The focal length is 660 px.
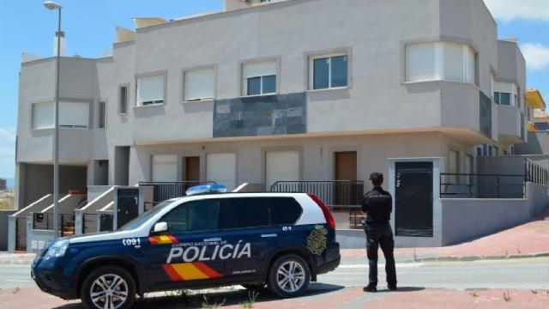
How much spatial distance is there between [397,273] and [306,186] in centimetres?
1084

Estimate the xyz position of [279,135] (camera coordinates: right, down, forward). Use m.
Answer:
(0.18, -0.74, 24.98)

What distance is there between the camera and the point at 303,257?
10.7 metres

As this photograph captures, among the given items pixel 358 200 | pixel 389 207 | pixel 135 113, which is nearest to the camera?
pixel 389 207

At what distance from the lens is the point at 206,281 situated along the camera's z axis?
395 inches

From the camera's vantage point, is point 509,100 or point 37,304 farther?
point 509,100

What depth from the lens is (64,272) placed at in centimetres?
941

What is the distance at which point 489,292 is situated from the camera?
381 inches

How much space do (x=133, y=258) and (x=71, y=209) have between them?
23450 mm

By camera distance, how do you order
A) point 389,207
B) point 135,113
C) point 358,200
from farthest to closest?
point 135,113, point 358,200, point 389,207

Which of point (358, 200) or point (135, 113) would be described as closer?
point (358, 200)

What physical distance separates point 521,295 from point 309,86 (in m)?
16.0

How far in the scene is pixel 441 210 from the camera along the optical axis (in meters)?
19.8

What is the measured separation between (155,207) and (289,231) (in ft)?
7.18

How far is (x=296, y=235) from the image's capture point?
34.9 ft

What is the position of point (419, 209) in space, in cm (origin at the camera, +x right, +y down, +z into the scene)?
(447, 168, 2016)

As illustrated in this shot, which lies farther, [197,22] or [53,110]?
[53,110]

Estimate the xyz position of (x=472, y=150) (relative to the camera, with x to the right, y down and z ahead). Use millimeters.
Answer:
(8443, -165, 27969)

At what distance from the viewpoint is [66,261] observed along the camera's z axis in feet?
30.9

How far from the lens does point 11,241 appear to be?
3142 cm

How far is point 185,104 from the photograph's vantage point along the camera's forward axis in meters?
27.6

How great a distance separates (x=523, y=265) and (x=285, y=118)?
39.2 ft

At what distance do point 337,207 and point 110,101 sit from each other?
1402cm
